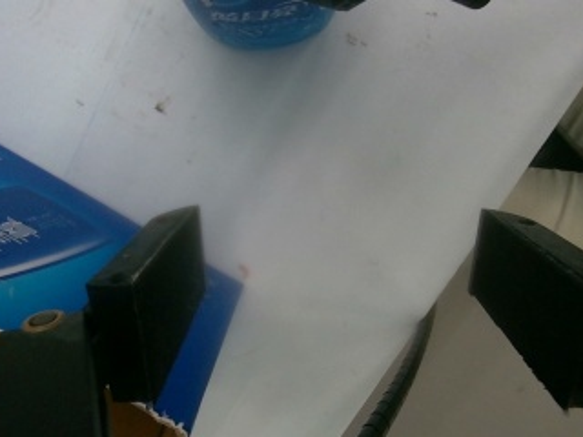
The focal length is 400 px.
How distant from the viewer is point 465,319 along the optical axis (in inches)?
38.68

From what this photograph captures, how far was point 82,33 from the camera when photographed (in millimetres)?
277

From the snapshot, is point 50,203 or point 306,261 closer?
point 50,203

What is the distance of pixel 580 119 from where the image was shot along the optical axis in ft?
1.48

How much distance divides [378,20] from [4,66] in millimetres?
265

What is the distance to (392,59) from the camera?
0.28 m

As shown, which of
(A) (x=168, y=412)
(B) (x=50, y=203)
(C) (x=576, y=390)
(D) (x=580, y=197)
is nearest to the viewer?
(C) (x=576, y=390)

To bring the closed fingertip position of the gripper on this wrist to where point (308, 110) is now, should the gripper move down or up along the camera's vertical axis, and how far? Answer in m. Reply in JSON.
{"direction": "up", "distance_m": 0.086}

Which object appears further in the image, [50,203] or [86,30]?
[86,30]

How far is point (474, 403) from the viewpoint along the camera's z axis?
40.94 inches

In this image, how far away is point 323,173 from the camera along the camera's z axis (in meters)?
0.29

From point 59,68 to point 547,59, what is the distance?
0.35 m

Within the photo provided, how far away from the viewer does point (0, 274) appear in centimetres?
17.1

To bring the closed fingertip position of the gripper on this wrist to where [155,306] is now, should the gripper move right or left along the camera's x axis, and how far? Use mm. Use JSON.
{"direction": "left", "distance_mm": 40}

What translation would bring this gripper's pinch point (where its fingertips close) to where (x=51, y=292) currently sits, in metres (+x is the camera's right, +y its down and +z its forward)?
(-0.120, 0.026, 0.066)

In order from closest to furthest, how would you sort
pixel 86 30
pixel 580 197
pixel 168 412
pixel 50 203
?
pixel 168 412, pixel 50 203, pixel 86 30, pixel 580 197

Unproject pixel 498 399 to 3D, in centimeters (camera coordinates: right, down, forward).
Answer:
(55.3, 48.4, 103.7)

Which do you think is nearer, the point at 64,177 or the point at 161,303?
the point at 161,303

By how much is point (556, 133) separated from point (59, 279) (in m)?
0.56

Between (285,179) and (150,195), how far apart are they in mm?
102

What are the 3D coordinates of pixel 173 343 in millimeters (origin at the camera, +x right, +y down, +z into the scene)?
(-27, 29, 91)

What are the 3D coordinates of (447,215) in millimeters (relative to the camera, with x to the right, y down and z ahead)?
(119, -2, 299)

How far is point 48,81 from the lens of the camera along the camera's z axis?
0.930 ft

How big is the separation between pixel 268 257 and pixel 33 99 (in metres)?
0.20

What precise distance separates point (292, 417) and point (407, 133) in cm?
25.0

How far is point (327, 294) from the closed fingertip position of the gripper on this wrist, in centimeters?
20.6

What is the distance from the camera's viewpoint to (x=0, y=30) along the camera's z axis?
278 millimetres
